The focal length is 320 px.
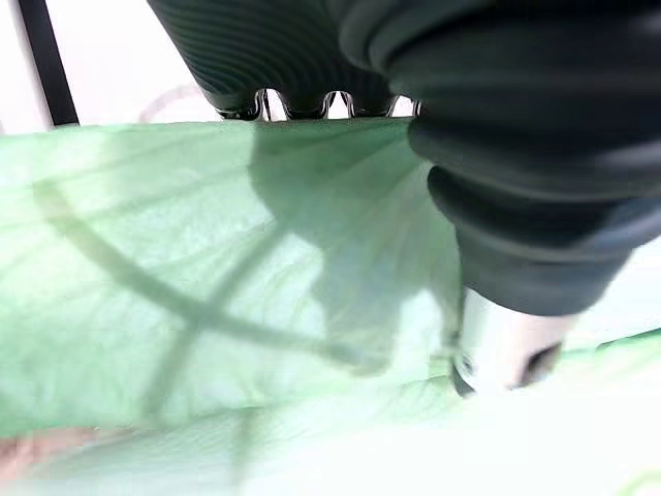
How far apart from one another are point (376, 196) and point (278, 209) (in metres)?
0.034

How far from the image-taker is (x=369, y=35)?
0.056 metres

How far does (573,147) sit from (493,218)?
17 millimetres

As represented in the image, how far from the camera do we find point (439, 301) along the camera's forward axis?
0.110m

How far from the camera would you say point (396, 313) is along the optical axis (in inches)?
4.51

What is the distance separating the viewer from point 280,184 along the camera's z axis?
11.1 cm

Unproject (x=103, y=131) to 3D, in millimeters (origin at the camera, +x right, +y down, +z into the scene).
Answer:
(-81, -47, 113)

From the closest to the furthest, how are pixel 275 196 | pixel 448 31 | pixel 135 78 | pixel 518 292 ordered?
pixel 448 31, pixel 518 292, pixel 275 196, pixel 135 78

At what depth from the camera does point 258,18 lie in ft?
0.204

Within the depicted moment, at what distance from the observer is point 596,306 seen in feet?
0.391

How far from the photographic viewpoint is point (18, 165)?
0.358ft

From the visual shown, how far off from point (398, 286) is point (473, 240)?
4.5 centimetres

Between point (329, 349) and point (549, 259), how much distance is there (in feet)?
0.260

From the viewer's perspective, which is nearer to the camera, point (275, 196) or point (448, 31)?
point (448, 31)

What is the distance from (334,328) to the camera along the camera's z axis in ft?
0.385

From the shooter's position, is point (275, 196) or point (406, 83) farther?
point (275, 196)

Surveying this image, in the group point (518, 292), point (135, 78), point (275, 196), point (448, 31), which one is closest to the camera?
point (448, 31)

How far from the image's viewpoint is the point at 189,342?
0.384 feet

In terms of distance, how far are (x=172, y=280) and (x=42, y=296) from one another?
43 millimetres

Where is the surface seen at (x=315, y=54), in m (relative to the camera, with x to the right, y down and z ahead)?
(-0.005, -0.048, 0.073)

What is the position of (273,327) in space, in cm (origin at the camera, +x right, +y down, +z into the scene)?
(-2.3, 2.1, 11.6)

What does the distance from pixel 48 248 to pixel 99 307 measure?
1.01 inches

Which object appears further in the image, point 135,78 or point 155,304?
point 135,78
